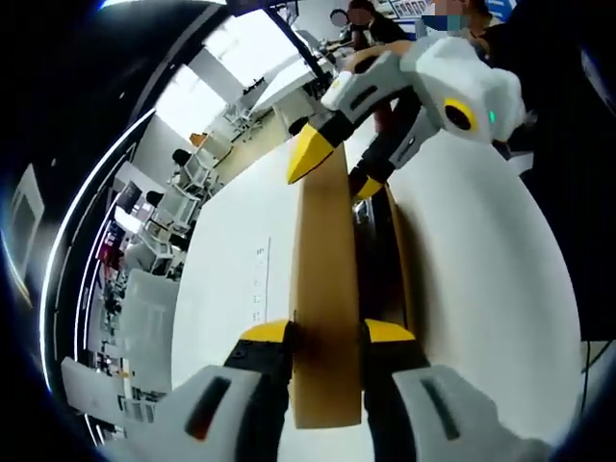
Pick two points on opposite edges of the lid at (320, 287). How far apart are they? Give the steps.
Real size ≈ 4.1 cm
Edges: (292, 287), (357, 287)
Apparent size = 357 − 292 = 65 px
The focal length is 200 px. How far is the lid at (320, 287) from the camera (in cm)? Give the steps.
Distance from the camera = focal length × real size ÷ apparent size = 200 × 4.1 ÷ 65 = 12.6 cm
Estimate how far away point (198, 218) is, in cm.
94.3
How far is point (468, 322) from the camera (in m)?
0.20
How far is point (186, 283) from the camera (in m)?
0.70
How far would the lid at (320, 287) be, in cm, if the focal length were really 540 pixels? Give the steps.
Distance from the camera = focal length × real size ÷ apparent size = 540 × 4.1 ÷ 65 = 34.1 cm
